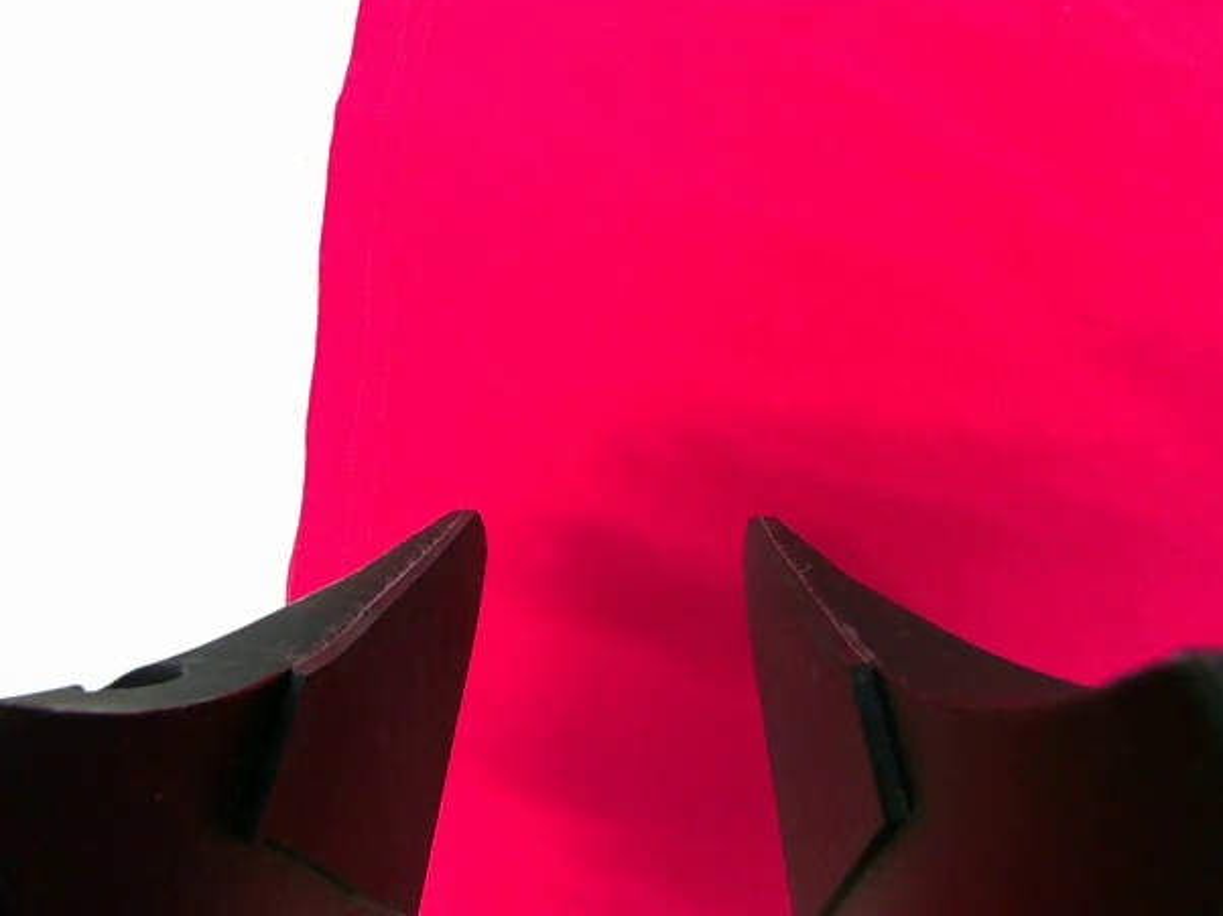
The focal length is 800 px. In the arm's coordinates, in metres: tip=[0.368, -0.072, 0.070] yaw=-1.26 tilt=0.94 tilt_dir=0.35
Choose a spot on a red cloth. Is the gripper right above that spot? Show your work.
Red cloth: pixel (890, 246)
Spot straight below the gripper: (631, 519)
Gap right in the picture ≈ 0.063 m
Gap up in the picture ≈ 0.066 m
Picture right, in the arm's axes = (cos(yaw), sin(yaw)) = (cos(-1.26), sin(-1.26)) = (0.306, -0.952)
Picture up, in the arm's axes = (-sin(yaw), cos(yaw)) = (0.952, 0.306)
Move = gap right × picture right + gap up × picture up = 0.063 × (0.306, -0.952) + 0.066 × (0.952, 0.306) = (0.082, -0.040) m
Target = tip + move = (0.368, -0.072) + (0.082, -0.040) = (0.450, -0.112) m
Distance to move = √(0.082² + (-0.040)²) = 0.091 m
Lined up (within 0.02 m)? 0.091 ≥ 0.02, so no
